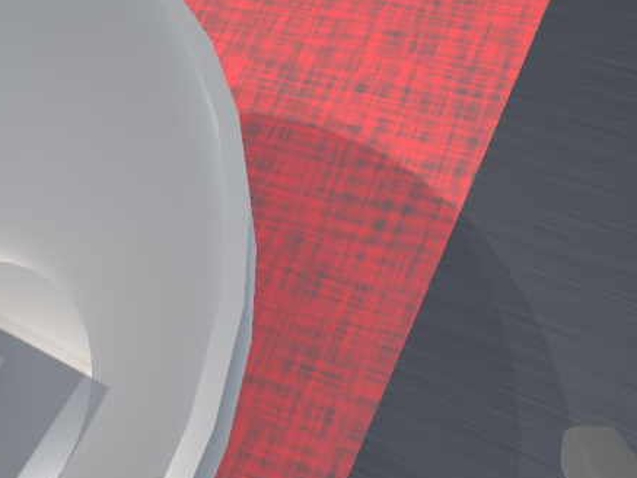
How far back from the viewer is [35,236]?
6.67 inches

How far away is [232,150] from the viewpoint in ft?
0.320

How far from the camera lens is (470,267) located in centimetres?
15.4

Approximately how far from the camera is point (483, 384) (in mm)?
143

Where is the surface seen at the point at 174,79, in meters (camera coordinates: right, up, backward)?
(-0.025, 0.028, -0.127)

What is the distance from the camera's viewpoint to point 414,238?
0.160m

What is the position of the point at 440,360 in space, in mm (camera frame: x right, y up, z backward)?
(24, -24, -146)

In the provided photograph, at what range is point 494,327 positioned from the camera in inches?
5.80

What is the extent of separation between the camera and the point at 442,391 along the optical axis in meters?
0.143

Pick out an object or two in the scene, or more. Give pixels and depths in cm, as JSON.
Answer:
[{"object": "bowl", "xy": [43, 222], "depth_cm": 17.0}]

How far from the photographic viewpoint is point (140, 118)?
5.71 inches
